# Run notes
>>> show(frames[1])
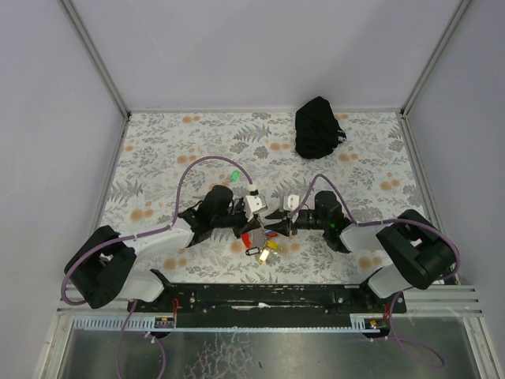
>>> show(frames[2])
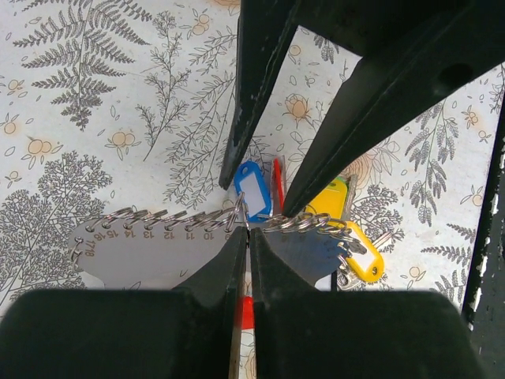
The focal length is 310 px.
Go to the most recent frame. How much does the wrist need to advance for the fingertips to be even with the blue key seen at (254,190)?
About 5.0 cm.
